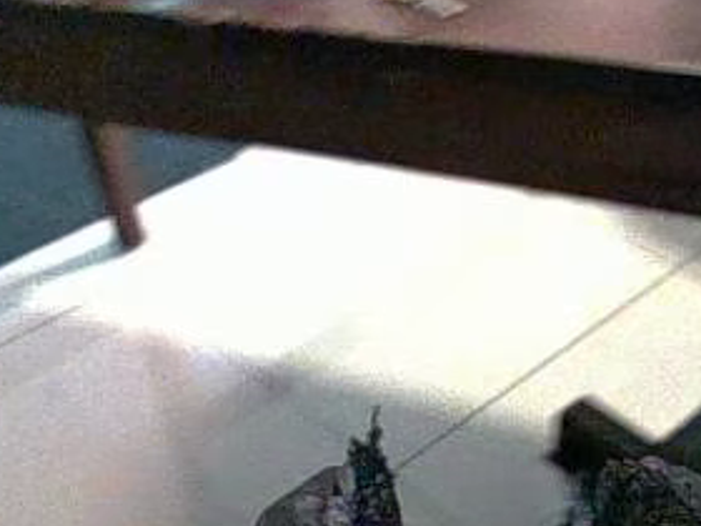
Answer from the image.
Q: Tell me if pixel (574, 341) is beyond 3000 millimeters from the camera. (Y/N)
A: N
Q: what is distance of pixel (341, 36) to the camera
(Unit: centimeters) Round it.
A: 41 centimeters
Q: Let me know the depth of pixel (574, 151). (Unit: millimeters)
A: 397 millimeters
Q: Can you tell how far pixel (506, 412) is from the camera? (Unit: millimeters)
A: 1125 millimeters
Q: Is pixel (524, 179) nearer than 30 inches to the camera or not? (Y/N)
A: Y
